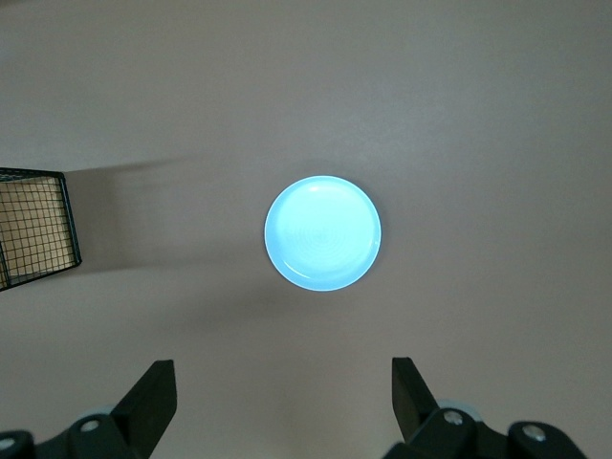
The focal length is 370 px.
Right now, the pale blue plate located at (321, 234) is 43.9 centimetres from the gripper tips.
